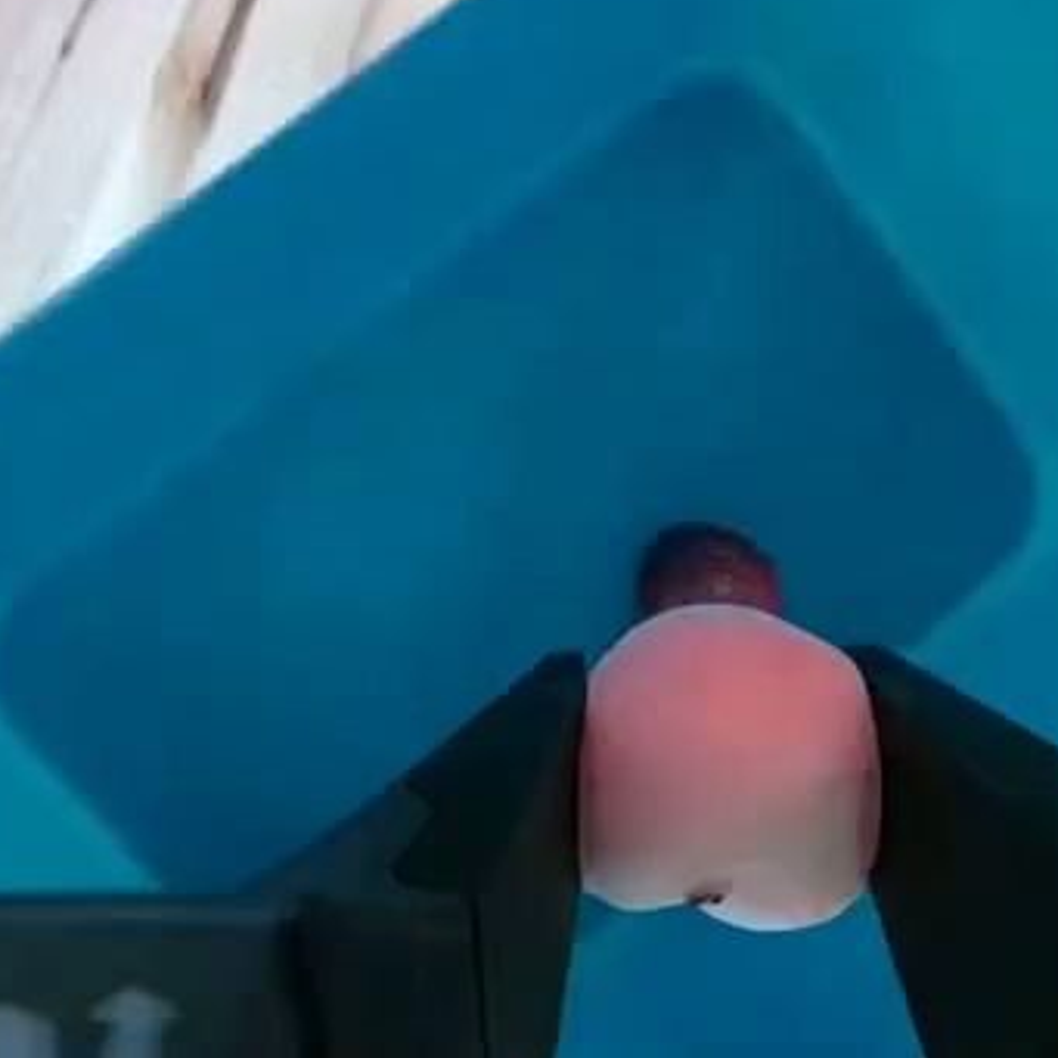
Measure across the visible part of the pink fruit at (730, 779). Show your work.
True size ≈ 2.9 cm
Endpoints: (730, 606), (730, 923)
Size in the image = 923 - 606 = 317 px
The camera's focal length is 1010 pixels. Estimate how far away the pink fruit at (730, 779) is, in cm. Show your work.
Depth = focal length * true size / size in the image = 1010 * 2.9 / 317 = 9.2 cm
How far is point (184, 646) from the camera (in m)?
0.16
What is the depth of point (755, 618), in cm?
9.9
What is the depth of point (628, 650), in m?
0.10
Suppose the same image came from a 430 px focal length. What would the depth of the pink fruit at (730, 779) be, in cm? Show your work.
Depth = focal length * true size / size in the image = 430 * 2.9 / 317 = 3.9 cm
